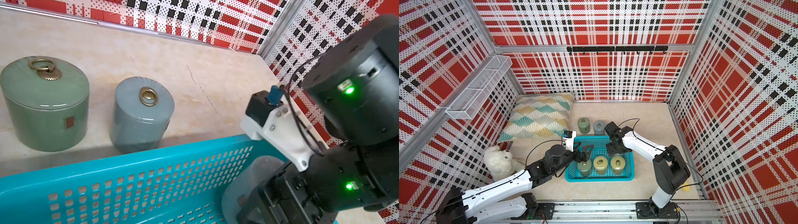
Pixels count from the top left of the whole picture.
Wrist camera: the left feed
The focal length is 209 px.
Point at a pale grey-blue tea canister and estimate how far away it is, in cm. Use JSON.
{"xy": [238, 186], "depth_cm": 28.6}
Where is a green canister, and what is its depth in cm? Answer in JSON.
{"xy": [45, 103], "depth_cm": 22.4}
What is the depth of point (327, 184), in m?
0.194
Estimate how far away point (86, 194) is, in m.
0.194
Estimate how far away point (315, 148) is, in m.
0.219
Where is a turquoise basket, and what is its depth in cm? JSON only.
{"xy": [22, 180], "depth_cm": 15.7}
